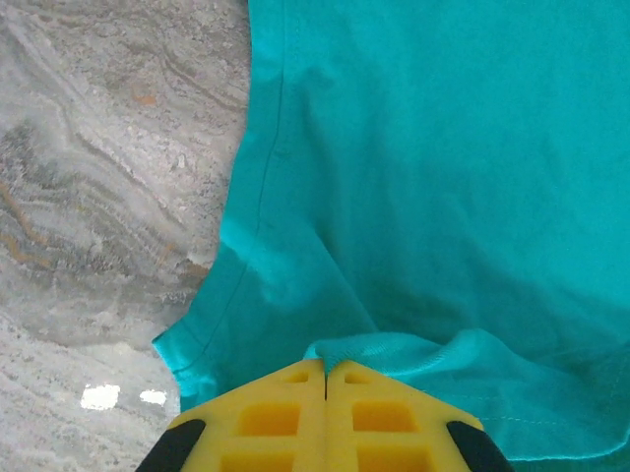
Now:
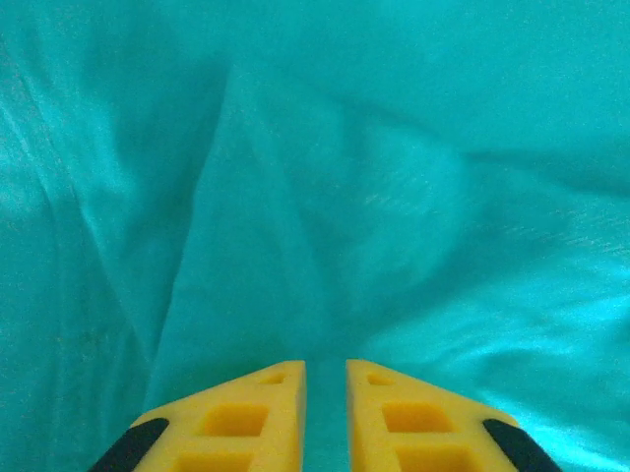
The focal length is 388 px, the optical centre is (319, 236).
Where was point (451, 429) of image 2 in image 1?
on the gripper
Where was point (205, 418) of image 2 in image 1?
on the gripper
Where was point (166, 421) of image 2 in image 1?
on the gripper
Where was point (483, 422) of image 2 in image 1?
on the gripper
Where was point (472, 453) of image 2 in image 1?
on the gripper
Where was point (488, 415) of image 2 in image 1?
on the gripper
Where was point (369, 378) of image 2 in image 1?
on the gripper
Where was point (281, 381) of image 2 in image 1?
on the gripper
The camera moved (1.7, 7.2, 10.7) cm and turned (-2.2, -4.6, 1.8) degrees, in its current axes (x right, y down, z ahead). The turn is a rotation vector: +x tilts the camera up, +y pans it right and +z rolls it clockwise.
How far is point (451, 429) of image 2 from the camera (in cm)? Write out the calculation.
Same point in image 1: it moves with the camera, so can't triangulate
Depth by eye ≈ 6.2 cm
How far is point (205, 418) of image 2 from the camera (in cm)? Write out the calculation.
Same point in image 1: it moves with the camera, so can't triangulate
Depth by eye ≈ 6.6 cm
